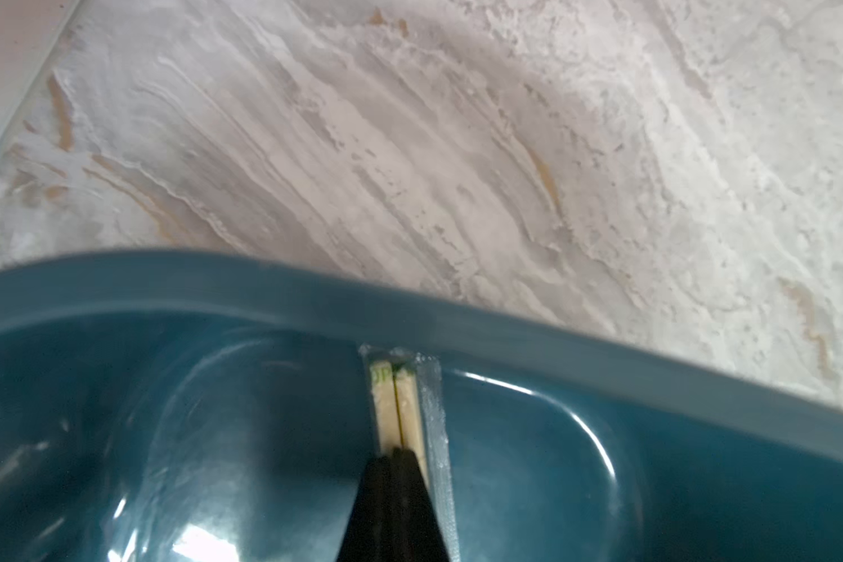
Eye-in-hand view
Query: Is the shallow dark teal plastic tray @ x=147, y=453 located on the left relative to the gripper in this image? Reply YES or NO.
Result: YES
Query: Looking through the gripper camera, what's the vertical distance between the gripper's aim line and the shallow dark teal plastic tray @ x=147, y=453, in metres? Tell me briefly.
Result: Go 0.002 m up.
